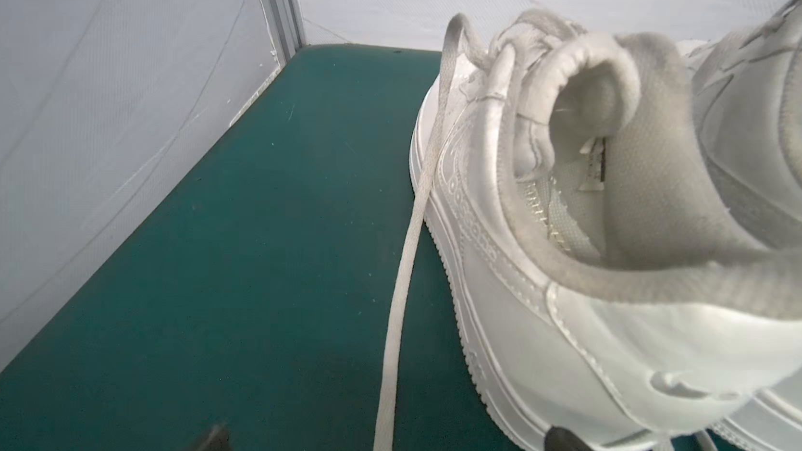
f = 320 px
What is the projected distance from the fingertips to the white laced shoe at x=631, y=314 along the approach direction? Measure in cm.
The gripper's remaining advance to be level with the white laced shoe at x=631, y=314 is 0.6 centimetres.

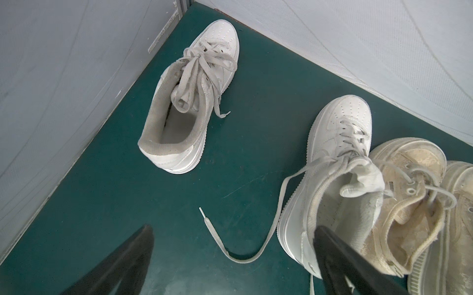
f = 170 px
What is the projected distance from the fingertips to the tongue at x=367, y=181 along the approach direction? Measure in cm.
The gripper's remaining advance to be level with the tongue at x=367, y=181 is 8.2 centimetres.

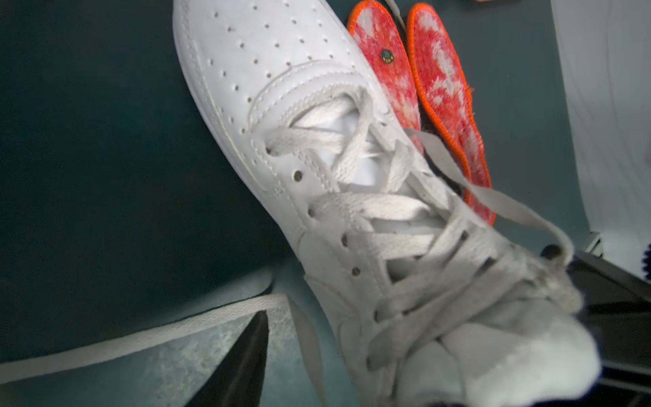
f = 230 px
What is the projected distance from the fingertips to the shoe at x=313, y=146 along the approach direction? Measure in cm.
The gripper's remaining advance to be level with the shoe at x=313, y=146 is 2.7 centimetres.

